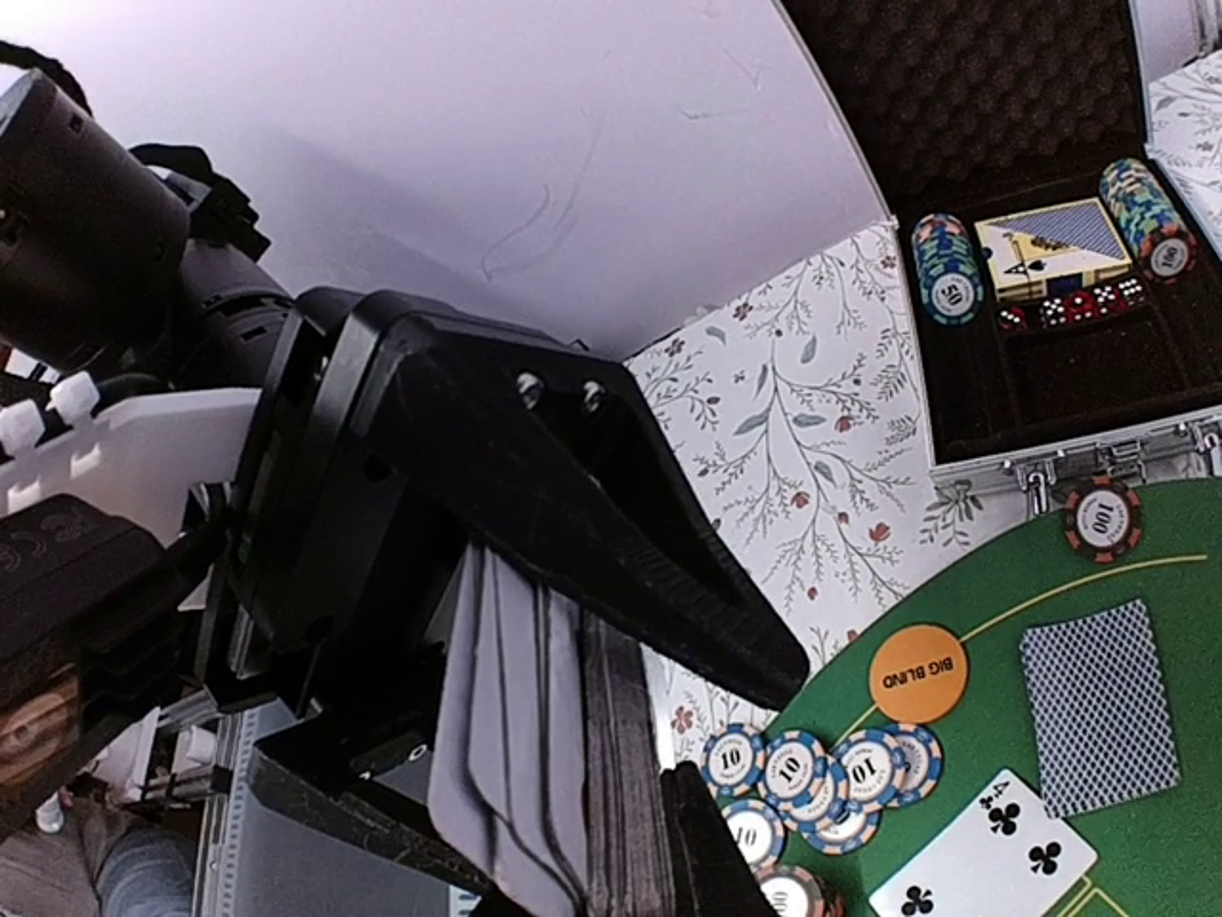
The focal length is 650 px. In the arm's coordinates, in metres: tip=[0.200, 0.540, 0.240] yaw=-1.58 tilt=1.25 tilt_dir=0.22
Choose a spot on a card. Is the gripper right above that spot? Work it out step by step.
Card: pixel (1003, 860)
Spot straight below the gripper: (906, 852)
Offset right in the image ≈ 0.041 m
Offset up in the image ≈ -0.016 m
Image right, in the arm's axes = (cos(yaw), sin(yaw)) = (cos(-1.58), sin(-1.58)) = (-0.009, -1.000)
Image up, in the arm's axes = (-sin(yaw), cos(yaw)) = (1.000, -0.009)
Move = offset right * image right + offset up * image up = 0.041 * (-0.009, -1.000) + (-0.016) * (1.000, -0.009) = (-0.016, -0.041) m
New position = tip + move = (0.200, 0.540) + (-0.016, -0.041) = (0.184, 0.499) m
Length of the move = sqrt((-0.016)^2 + (-0.041)^2) = 0.044 m
Lined up (within 0.02 m)? 0.044 >= 0.02, so no
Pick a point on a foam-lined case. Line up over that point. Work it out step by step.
Foam-lined case: pixel (986, 109)
Spot straight below the gripper: (906, 852)
Offset right in the image ≈ 0.200 m
Offset up in the image ≈ 0.349 m
Image right, in the arm's axes = (cos(yaw), sin(yaw)) = (cos(-1.58), sin(-1.58)) = (-0.009, -1.000)
Image up, in the arm's axes = (-sin(yaw), cos(yaw)) = (1.000, -0.009)
Move = offset right * image right + offset up * image up = 0.200 * (-0.009, -1.000) + 0.349 * (1.000, -0.009) = (0.347, -0.203) m
New position = tip + move = (0.200, 0.540) + (0.347, -0.203) = (0.547, 0.337) m
Length of the move = sqrt(0.347^2 + (-0.203)^2) = 0.402 m
Lined up already (within 0.02 m)? 0.402 >= 0.02, so no
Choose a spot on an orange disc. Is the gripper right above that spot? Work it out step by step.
Orange disc: pixel (919, 669)
Spot straight below the gripper: (906, 852)
Offset right in the image ≈ 0.023 m
Offset up in the image ≈ 0.083 m
Image right, in the arm's axes = (cos(yaw), sin(yaw)) = (cos(-1.58), sin(-1.58)) = (-0.009, -1.000)
Image up, in the arm's axes = (-sin(yaw), cos(yaw)) = (1.000, -0.009)
Move = offset right * image right + offset up * image up = 0.023 * (-0.009, -1.000) + 0.083 * (1.000, -0.009) = (0.083, -0.024) m
New position = tip + move = (0.200, 0.540) + (0.083, -0.024) = (0.283, 0.516) m
Length of the move = sqrt(0.083^2 + (-0.024)^2) = 0.086 m
Lined up (within 0.02 m)? 0.086 >= 0.02, so no
